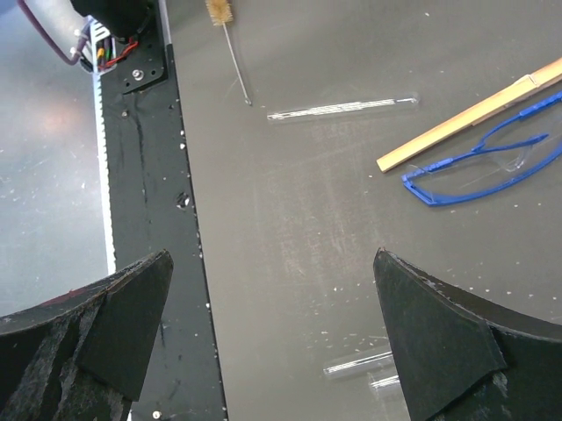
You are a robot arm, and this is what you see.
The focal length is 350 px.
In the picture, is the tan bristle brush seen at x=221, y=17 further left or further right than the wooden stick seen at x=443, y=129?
Left
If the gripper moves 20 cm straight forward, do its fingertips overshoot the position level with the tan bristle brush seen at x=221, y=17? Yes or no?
No
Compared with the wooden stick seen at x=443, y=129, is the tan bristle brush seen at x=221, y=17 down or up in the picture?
Up
